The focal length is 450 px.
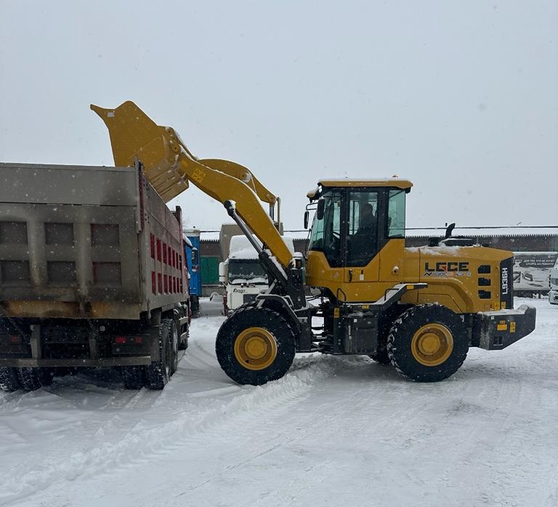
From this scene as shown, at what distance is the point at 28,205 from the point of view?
4.80 meters

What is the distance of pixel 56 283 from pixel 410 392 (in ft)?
15.3

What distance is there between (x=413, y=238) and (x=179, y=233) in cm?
2217

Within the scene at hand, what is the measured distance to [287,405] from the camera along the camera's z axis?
546 cm

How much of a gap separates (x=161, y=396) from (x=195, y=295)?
12.3 m

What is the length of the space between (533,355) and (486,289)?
294 cm

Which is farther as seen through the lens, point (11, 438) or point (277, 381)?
point (277, 381)

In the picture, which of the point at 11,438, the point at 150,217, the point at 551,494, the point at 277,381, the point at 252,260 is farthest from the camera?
the point at 252,260

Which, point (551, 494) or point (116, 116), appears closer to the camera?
point (551, 494)

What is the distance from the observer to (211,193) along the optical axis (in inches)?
275

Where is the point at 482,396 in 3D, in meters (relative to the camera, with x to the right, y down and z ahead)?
(2.66, 1.88, 5.94)

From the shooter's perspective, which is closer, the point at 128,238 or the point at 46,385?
the point at 128,238

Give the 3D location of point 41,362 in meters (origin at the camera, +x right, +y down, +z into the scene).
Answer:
(-2.75, 1.27, 5.26)

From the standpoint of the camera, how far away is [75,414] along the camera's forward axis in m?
4.97

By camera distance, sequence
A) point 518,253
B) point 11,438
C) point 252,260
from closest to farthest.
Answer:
point 11,438 < point 252,260 < point 518,253

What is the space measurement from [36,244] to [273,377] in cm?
350

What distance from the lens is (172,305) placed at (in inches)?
280

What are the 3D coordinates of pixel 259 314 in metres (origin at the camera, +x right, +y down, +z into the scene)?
(-0.28, 0.88, 6.50)

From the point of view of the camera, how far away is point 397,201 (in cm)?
693

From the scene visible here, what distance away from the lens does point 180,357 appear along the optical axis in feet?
28.9

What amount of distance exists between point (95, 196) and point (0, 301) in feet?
5.12

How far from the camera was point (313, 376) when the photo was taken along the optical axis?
6984 mm

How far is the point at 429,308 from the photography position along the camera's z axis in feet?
21.9
